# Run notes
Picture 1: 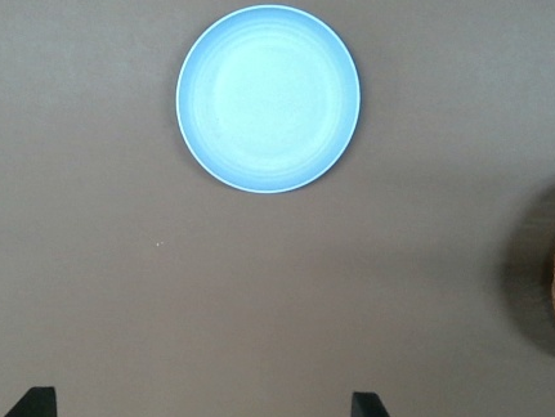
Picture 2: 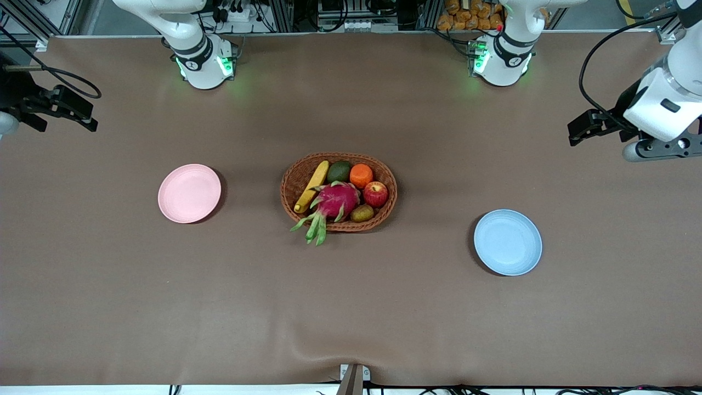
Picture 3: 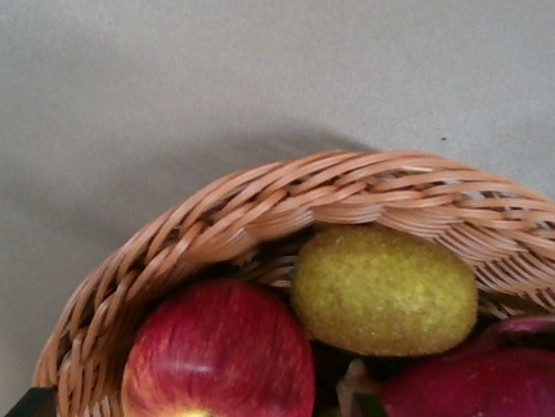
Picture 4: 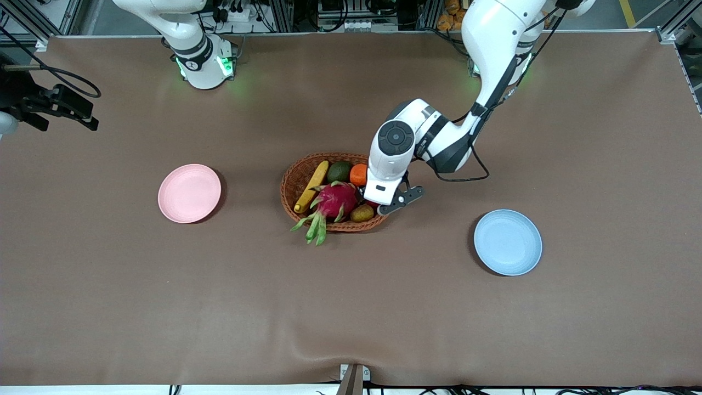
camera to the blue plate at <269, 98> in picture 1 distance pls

Approximately 56.3 centimetres.

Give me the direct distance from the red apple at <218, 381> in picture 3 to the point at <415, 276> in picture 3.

roughly 7.4 centimetres

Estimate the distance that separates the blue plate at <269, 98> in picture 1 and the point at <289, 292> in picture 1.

Roughly 23.3 centimetres in a straight line.

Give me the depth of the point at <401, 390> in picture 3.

Its depth is about 18.0 centimetres.

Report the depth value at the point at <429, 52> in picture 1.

Around 56.2 centimetres.

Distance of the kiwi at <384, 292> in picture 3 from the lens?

I'd estimate 17.0 centimetres.

